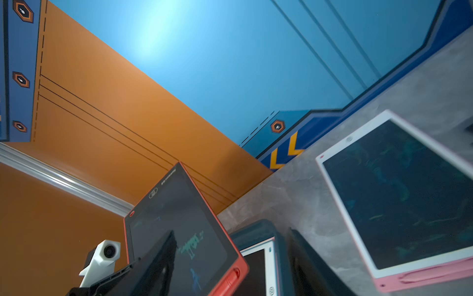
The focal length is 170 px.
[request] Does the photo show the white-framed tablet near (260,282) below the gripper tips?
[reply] Yes.
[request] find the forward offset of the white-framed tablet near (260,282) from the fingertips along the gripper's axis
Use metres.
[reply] Still 0.147 metres.
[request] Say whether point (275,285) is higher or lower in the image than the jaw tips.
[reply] In the image, point (275,285) appears lower than the jaw tips.
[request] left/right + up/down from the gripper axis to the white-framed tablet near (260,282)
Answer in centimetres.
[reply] The gripper should go 6.4 centimetres to the right and 34.5 centimetres down.
